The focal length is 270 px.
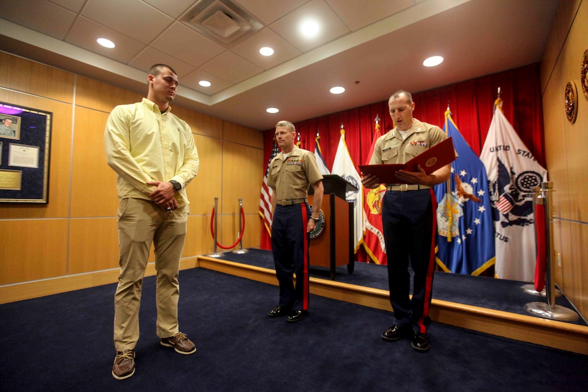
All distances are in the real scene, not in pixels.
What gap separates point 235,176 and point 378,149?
371 centimetres

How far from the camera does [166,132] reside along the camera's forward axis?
1.64m

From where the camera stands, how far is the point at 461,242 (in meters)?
3.27

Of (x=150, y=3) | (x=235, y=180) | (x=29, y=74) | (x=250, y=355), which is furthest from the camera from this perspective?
(x=235, y=180)

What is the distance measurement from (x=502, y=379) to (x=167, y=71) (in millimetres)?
2497

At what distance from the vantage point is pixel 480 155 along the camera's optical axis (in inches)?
129

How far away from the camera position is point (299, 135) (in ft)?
16.9

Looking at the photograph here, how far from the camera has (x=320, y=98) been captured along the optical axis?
4094 mm

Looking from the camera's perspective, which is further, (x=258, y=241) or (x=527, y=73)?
(x=258, y=241)

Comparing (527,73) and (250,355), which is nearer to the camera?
(250,355)

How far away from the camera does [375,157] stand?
201cm

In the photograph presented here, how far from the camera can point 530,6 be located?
223 cm

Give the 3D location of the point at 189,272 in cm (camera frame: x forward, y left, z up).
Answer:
(404, 157, -115)

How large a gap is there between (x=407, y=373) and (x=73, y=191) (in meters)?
3.90

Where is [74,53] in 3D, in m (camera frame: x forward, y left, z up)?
(2.97, 2.44, 1.58)

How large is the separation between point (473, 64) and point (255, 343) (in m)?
3.66

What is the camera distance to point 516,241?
2924 millimetres

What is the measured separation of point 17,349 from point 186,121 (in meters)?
3.51

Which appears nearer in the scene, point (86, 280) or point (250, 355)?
point (250, 355)

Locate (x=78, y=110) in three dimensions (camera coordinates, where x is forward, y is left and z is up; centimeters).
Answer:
(332, 268, 106)

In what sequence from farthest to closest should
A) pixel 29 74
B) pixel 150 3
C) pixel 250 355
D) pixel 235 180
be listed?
pixel 235 180
pixel 29 74
pixel 150 3
pixel 250 355

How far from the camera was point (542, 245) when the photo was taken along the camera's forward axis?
84.1 inches

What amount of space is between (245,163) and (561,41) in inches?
181
